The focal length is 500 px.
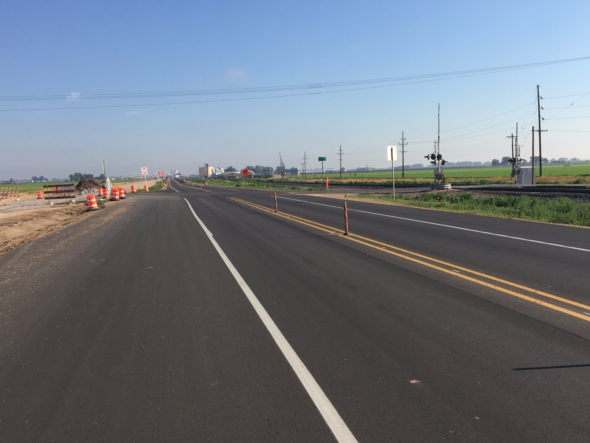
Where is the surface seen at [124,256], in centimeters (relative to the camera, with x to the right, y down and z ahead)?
(-460, 96, 1404)

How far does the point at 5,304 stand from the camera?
9138 millimetres

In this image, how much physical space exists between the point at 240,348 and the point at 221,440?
2180mm

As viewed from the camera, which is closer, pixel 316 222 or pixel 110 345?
pixel 110 345

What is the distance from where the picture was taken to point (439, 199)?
1247 inches

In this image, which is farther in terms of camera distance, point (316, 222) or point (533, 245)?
point (316, 222)

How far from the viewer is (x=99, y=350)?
6.41 meters

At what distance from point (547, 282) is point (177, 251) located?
983 cm

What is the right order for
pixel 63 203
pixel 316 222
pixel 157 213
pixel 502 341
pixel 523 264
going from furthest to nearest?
pixel 63 203 > pixel 157 213 > pixel 316 222 > pixel 523 264 > pixel 502 341

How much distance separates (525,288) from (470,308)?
1713 millimetres

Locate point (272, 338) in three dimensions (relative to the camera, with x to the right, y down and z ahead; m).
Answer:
(-0.29, 1.53, 6.53)

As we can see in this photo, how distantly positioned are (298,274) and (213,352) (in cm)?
469

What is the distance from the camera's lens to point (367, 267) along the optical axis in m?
11.2

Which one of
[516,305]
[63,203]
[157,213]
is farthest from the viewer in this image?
[63,203]

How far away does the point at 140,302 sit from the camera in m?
8.84

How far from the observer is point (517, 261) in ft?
36.4

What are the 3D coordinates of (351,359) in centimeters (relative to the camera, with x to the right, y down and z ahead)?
(64, 158, 564)

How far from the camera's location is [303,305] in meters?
8.20

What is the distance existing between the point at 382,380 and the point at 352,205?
2724cm

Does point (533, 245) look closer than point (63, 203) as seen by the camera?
Yes

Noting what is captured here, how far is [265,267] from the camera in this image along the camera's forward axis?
11.7 m

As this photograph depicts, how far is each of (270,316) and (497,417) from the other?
4.04 meters

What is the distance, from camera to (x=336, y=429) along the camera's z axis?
4.08 m
